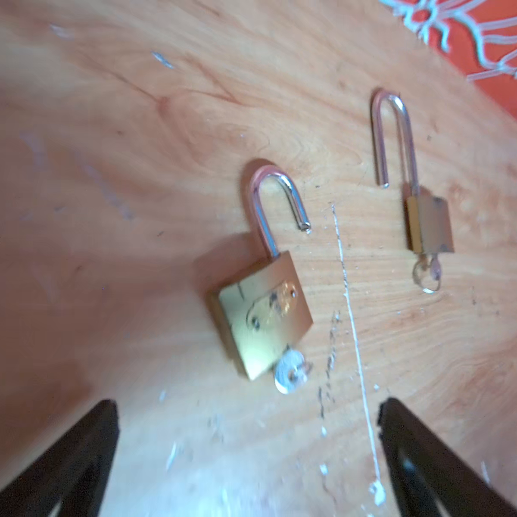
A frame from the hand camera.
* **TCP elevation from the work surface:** 0.039 m.
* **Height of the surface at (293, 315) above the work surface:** 0.015 m.
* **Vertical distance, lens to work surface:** 0.123 m.
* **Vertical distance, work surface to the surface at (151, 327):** 0.000 m.
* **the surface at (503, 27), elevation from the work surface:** 0.043 m.
